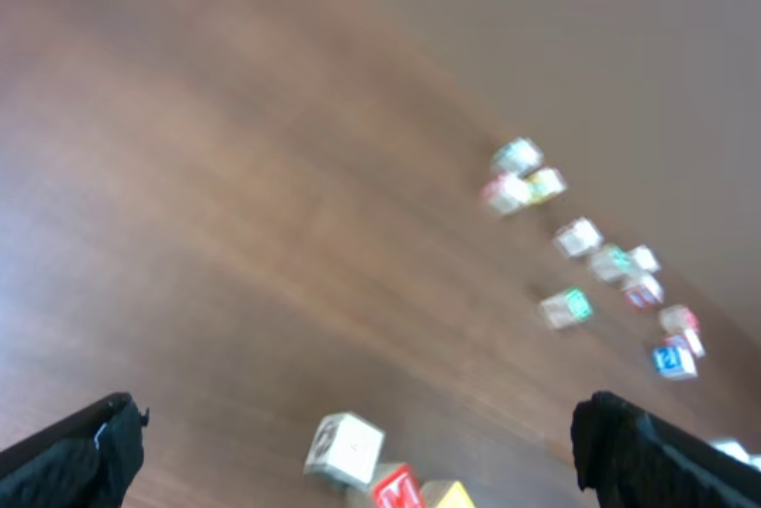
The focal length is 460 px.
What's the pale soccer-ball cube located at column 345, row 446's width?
38 mm
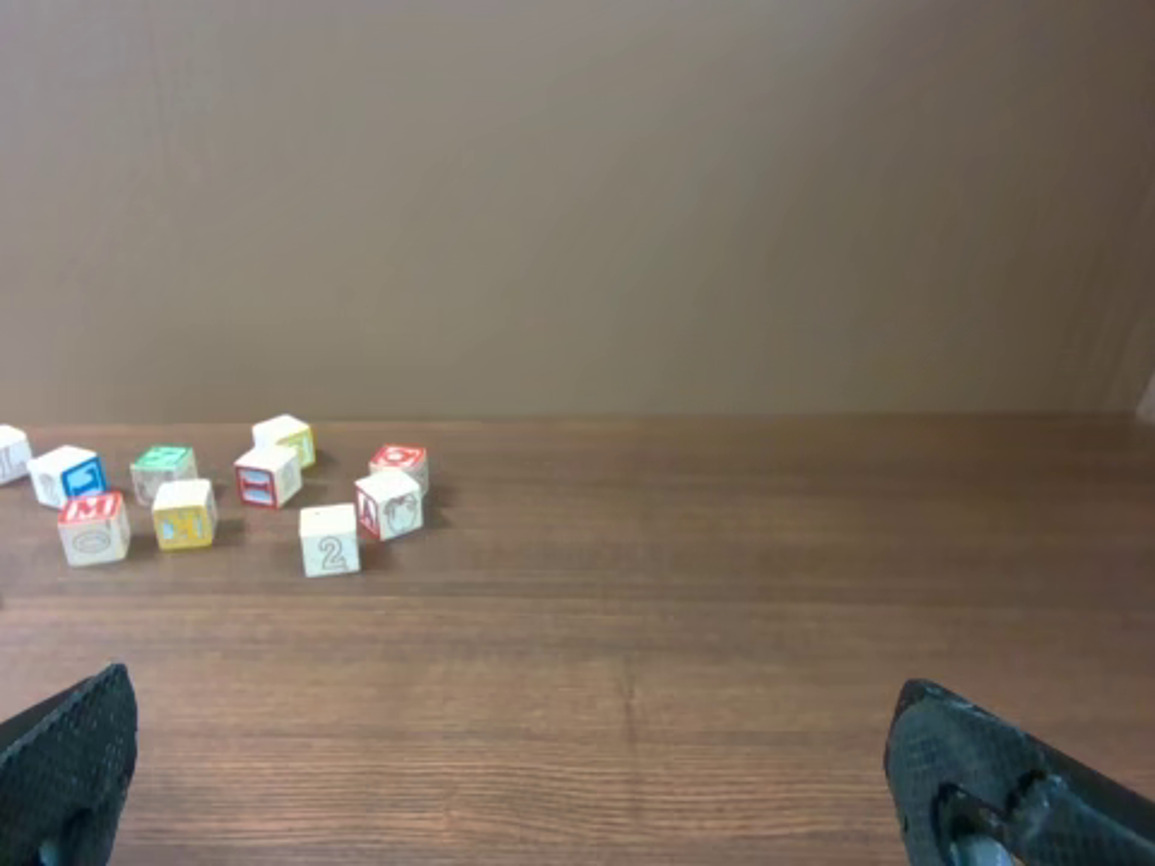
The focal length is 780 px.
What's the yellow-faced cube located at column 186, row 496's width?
36 mm
